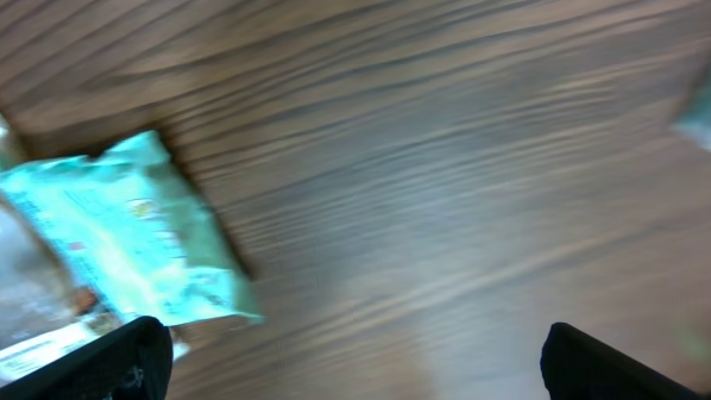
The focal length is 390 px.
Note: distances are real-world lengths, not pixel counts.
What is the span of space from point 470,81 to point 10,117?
0.20 m

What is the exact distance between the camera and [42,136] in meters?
0.17

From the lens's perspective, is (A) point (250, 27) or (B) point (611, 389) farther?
(A) point (250, 27)

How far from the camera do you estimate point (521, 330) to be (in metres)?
0.25

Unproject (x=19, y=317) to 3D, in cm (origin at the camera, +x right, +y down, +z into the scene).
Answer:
(-16.8, 5.8, 19.0)

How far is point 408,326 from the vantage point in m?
0.25

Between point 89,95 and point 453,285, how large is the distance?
0.671 feet

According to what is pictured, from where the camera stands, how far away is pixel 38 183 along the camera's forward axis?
144 mm

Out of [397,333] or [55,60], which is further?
[397,333]

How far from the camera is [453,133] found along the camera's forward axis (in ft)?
0.57

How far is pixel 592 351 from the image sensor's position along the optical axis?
0.08m

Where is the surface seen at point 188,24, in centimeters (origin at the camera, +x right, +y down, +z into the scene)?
(-6.3, -6.6, 14.5)

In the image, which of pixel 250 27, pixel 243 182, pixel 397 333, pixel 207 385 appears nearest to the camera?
pixel 250 27

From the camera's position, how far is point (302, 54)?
152 millimetres

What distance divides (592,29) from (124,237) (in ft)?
0.68

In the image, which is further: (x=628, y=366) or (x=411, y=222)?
(x=411, y=222)

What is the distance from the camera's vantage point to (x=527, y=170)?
0.604ft

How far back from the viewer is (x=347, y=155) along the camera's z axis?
178 mm

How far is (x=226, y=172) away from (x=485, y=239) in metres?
0.14

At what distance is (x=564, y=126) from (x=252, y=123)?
138 millimetres

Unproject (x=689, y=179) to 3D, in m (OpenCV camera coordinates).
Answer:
(0.164, -0.010, 0.188)

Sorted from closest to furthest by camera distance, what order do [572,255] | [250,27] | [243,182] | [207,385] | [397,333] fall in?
[250,27]
[243,182]
[572,255]
[397,333]
[207,385]

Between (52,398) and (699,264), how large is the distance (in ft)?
0.97
